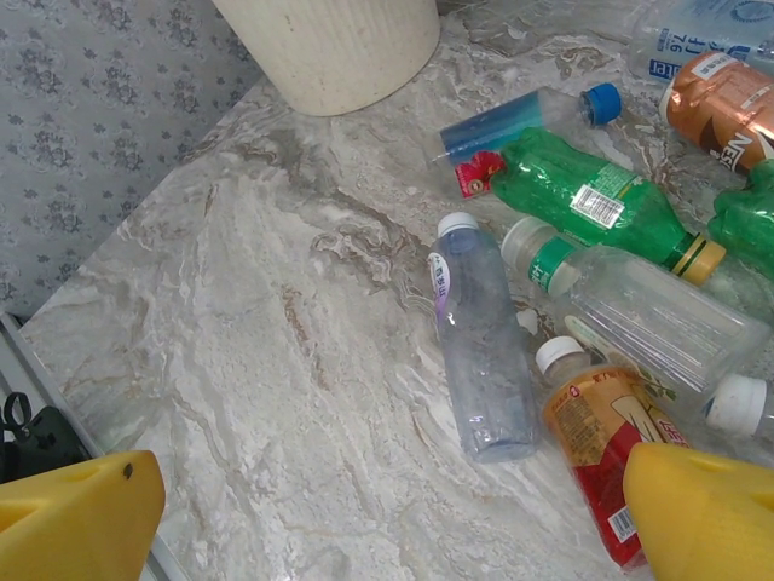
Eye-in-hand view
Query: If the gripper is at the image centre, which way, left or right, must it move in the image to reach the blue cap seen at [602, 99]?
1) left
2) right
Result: 2)
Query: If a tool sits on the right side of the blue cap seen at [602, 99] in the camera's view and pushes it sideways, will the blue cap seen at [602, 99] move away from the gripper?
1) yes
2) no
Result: 2)
